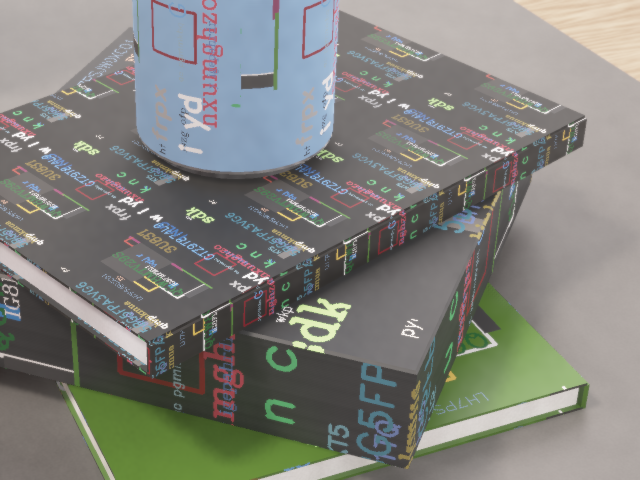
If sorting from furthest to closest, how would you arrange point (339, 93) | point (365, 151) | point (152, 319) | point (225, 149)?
point (339, 93), point (365, 151), point (225, 149), point (152, 319)

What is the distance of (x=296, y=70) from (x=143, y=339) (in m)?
0.105

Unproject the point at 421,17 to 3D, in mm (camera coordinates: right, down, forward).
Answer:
(51, -113, 722)

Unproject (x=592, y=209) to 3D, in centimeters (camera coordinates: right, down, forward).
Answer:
(10.9, -1.2, 56.8)

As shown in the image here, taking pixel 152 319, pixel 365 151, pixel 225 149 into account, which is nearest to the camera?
pixel 152 319

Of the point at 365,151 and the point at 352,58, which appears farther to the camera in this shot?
the point at 352,58

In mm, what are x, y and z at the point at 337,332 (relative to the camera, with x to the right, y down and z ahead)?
(5, 27, 412)

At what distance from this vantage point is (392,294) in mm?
429

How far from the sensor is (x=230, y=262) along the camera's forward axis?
41.9 cm

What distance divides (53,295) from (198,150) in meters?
0.068

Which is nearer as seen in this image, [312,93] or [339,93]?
[312,93]

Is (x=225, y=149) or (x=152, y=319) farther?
(x=225, y=149)

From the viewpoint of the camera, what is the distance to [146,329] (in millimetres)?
389

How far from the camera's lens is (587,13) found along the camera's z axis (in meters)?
2.926

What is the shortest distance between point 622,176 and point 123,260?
0.837 feet

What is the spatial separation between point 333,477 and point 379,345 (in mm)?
48

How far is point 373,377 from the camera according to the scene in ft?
1.323

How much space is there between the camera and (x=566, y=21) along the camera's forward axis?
2887 mm

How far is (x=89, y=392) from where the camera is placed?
1.450ft

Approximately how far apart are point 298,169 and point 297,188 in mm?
12

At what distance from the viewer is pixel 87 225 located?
433 millimetres

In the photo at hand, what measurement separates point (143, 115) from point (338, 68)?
9.8 centimetres

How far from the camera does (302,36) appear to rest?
437 millimetres
